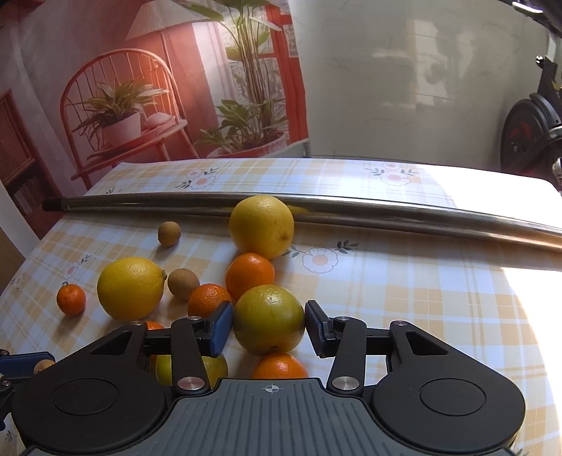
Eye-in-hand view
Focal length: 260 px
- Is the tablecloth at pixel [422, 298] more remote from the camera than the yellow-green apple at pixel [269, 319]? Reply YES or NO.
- YES
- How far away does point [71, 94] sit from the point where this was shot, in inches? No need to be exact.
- Its depth is about 22 inches.
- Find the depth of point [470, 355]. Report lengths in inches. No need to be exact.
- Its depth is about 5 inches.
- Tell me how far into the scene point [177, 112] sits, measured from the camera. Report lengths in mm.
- Looks like 789 millimetres.
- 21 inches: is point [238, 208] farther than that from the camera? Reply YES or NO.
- NO
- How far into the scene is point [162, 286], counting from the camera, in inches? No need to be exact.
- Estimated at 8 inches.
